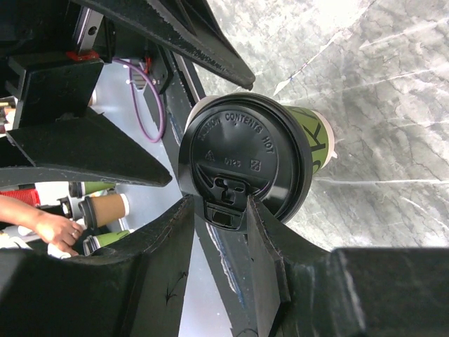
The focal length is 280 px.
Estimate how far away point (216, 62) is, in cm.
12.1
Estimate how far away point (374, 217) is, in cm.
22.8
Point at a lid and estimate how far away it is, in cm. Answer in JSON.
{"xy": [245, 158], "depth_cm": 16.1}
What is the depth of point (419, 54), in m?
0.185
